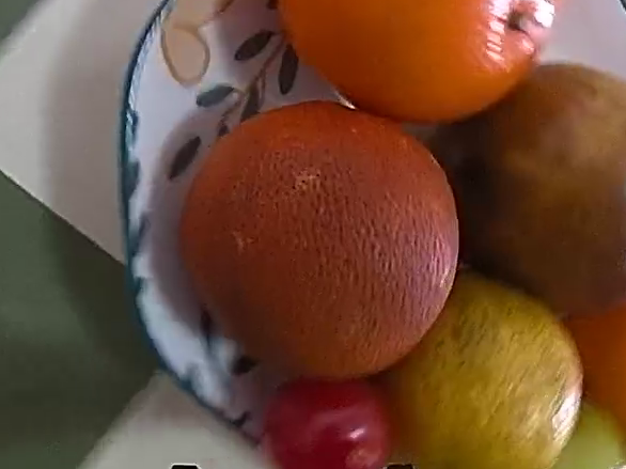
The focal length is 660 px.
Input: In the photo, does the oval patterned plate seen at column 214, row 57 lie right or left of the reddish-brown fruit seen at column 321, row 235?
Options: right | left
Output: left
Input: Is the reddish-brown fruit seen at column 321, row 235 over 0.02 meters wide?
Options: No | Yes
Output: Yes
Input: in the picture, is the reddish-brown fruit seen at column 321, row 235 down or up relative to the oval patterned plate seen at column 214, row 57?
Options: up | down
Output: down
